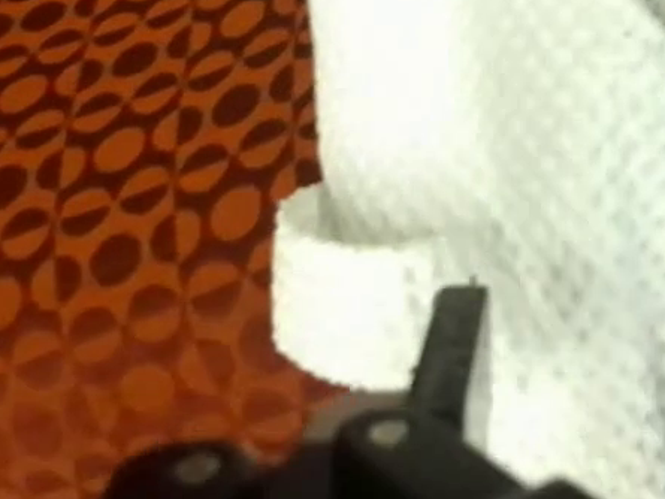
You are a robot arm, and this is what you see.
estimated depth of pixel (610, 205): 175 mm
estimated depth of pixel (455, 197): 189 mm
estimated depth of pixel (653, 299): 175 mm
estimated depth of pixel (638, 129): 172 mm
